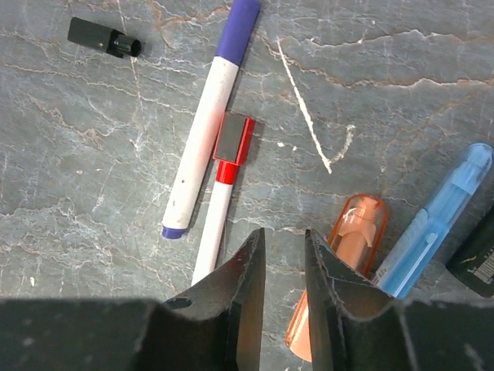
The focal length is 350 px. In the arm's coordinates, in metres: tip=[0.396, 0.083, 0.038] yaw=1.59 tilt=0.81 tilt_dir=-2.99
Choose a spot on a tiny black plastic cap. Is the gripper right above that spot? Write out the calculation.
Tiny black plastic cap: at (97, 37)
Where the gripper would land: (294, 225)
Gap right in the picture: about -0.096 m
Gap up in the picture: about 0.093 m
Picture right, in the arm's axes = (cos(yaw), sin(yaw)) = (cos(1.59), sin(1.59)) = (-0.019, 1.000)
Picture up, in the arm's axes = (-sin(yaw), cos(yaw)) = (-1.000, -0.019)
Move = gap right * picture right + gap up * picture up = -0.096 * (-0.019, 1.000) + 0.093 * (-1.000, -0.019) = (-0.091, -0.098) m
New position = tip + move = (0.396, 0.083) + (-0.091, -0.098) = (0.305, -0.015) m
Distance to move = sqrt((-0.091)^2 + (-0.098)^2) = 0.134 m
Lined up (within 0.02 m)? 0.134 >= 0.02, so no
